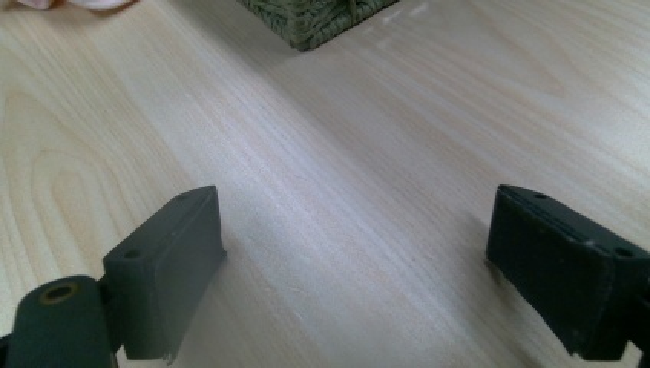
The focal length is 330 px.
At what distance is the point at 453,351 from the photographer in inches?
4.47

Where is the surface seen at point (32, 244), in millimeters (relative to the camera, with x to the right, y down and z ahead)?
(-124, 26, 141)

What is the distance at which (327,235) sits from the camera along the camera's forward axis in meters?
0.136

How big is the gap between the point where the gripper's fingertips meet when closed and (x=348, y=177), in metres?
0.038

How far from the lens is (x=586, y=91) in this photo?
0.166 m

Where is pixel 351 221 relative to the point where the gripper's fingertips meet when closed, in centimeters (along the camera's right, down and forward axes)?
(0.3, 0.9, 2.6)

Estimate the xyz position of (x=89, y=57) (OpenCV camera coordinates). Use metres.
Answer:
(-0.140, -0.075, 0.198)

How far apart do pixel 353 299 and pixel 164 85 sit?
5.94 inches

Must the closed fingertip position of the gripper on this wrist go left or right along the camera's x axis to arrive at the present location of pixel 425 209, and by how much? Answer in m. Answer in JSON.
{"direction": "right", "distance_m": 0.033}

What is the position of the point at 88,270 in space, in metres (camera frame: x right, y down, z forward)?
(-0.097, 0.036, 0.136)

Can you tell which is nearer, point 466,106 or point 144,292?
point 144,292

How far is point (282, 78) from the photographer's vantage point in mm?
181

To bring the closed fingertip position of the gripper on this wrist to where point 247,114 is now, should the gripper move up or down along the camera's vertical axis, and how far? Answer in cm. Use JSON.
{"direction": "up", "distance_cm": 4.2}

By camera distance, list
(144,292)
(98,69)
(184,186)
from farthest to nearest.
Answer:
(98,69), (184,186), (144,292)

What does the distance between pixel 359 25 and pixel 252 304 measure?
167mm

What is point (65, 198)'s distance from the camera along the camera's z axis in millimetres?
151

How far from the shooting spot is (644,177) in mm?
141

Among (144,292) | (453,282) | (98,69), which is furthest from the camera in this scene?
(98,69)

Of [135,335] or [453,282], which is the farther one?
[453,282]

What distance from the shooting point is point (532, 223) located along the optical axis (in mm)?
81

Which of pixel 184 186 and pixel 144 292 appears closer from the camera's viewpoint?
pixel 144 292

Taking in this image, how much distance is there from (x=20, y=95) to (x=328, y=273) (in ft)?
0.651

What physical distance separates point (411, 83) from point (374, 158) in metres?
0.052

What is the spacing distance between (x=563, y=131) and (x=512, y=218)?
0.322ft

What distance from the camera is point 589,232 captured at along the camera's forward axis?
0.232ft

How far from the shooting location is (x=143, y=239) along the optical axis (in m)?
0.070

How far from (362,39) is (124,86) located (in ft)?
0.449
